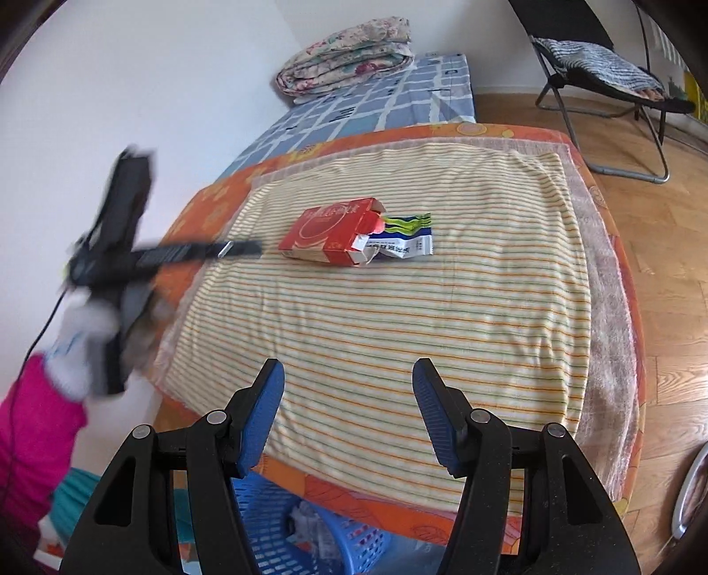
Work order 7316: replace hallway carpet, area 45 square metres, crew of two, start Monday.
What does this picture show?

A room with a wooden floor, where a red box and a small packet lie on layered cloths, with black gripper jaws in front and a person's gloved hand holding a black device at the left.

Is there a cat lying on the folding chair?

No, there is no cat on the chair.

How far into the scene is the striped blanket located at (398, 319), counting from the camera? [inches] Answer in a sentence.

The camera is 10.1 inches from the striped blanket located at (398, 319).

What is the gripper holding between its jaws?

The gripper isn't holding anything.

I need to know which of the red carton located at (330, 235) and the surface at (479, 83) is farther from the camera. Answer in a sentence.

My answer is the surface at (479, 83).

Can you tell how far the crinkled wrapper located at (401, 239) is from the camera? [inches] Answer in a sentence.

It's roughly 11.4 inches from the lens.

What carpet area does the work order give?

The work order gives an area of 45 square metres.

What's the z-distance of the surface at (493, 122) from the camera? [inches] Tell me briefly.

Maybe 38.3 inches.

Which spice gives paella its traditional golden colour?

Saffron

